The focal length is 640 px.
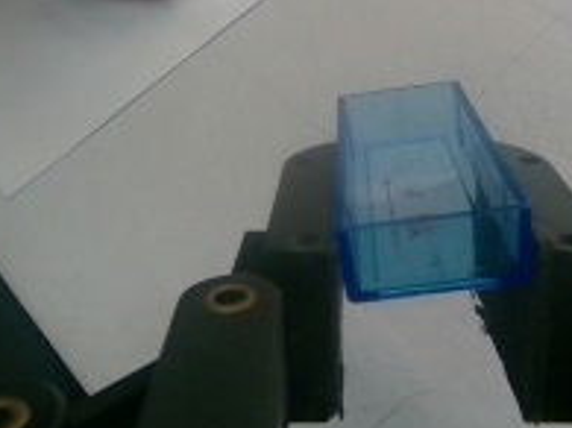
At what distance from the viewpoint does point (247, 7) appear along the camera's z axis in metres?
0.257

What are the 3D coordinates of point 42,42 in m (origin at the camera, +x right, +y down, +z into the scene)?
(-0.101, -0.072, 0.273)

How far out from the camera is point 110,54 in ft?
0.856

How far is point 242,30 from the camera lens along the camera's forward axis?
0.251m

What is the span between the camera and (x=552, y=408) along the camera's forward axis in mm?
79

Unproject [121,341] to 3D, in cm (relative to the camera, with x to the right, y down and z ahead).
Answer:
(-4.8, 3.8, 20.0)

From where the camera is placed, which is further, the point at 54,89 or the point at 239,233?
the point at 54,89

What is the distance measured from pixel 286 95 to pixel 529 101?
0.281 ft

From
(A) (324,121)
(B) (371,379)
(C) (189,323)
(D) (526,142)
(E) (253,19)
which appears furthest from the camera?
(E) (253,19)

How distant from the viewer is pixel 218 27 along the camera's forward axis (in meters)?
0.255

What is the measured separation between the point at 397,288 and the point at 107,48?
218 mm

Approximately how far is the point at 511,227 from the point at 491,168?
0.013 meters

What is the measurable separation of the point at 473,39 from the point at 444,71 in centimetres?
1.9

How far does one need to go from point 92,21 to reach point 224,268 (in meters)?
0.136

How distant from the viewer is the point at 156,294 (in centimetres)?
20.5

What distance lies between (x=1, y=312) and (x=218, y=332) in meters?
0.170

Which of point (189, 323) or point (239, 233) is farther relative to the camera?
point (239, 233)

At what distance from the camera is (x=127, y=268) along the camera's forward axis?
0.695ft

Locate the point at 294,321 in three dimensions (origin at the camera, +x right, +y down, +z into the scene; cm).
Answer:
(0.1, 1.3, 7.8)

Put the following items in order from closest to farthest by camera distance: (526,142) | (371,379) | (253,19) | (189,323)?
(189,323) → (371,379) → (526,142) → (253,19)

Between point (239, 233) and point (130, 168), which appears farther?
point (130, 168)

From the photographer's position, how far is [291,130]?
0.730 ft

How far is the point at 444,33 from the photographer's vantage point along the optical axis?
0.227 m
